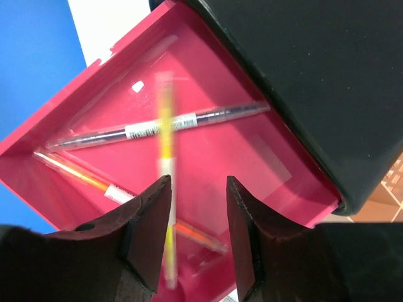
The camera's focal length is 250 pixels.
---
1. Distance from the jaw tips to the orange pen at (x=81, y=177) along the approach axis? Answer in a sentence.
The approach-axis offset between the TCP and the orange pen at (x=81, y=177) is 1.1 centimeters.
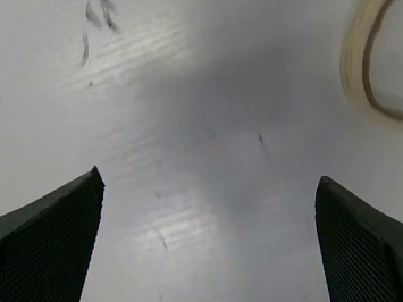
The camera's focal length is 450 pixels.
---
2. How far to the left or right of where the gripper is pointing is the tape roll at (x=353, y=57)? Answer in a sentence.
The left/right displacement of the tape roll at (x=353, y=57) relative to the tool tip is 6.6 centimeters right.
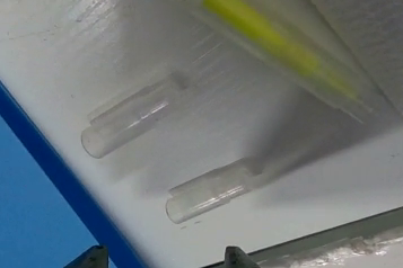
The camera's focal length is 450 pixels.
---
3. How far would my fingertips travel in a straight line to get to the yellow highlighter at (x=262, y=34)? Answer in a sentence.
The distance from the fingertips to the yellow highlighter at (x=262, y=34) is 8.0 centimeters.
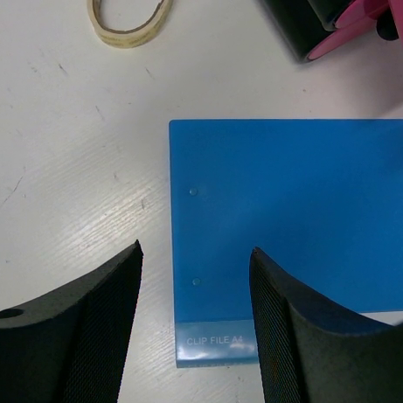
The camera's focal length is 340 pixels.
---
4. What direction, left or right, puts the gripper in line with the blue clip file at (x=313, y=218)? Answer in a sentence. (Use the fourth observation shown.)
The blue clip file at (x=313, y=218) is positioned to the gripper's right.
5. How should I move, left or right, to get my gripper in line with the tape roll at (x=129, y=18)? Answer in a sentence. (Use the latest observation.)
Compared with the jaws, the tape roll at (x=129, y=18) is off to the left.
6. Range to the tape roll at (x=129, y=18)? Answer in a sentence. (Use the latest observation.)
The tape roll at (x=129, y=18) is at a depth of 34.7 centimeters.
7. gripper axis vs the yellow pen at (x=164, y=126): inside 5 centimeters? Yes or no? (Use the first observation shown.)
yes
